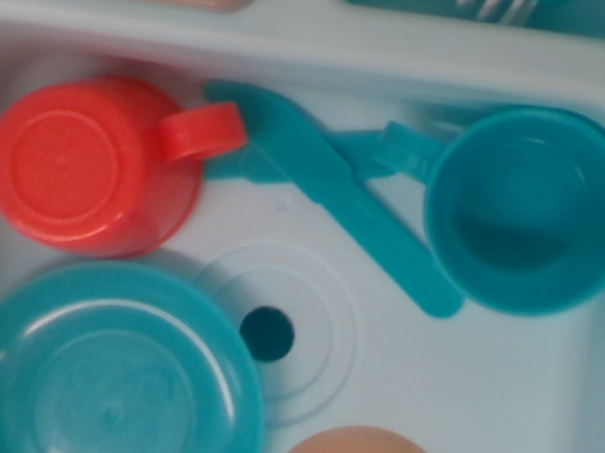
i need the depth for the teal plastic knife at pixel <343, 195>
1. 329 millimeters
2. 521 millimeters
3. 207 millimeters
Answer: 1
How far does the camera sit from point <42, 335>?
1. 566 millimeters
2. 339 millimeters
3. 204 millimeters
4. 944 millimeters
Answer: 2
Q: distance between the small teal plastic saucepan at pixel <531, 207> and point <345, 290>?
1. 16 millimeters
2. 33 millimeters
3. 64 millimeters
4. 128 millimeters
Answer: 3
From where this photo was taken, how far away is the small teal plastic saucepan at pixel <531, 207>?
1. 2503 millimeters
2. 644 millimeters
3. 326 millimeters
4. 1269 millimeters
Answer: 3
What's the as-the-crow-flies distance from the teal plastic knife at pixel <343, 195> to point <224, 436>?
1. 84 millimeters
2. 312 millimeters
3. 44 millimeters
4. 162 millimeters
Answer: 1
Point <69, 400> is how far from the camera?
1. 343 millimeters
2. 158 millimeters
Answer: 1
